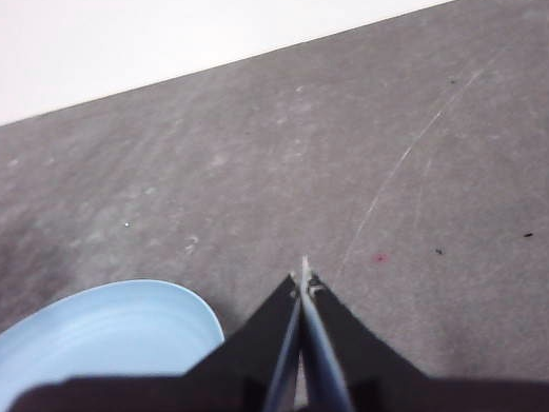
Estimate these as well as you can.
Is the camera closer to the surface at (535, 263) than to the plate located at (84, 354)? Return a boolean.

True

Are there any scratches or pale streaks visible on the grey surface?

Yes, pale streaks are visible.

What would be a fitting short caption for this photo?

Gripper above a scuffed grey surface

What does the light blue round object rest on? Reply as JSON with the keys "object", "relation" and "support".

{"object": "light blue round object", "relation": "on", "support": "grey surface"}

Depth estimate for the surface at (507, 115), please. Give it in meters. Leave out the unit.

0.389

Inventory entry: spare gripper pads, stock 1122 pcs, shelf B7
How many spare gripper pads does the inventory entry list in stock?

The entry lists 1122 pcs in stock.

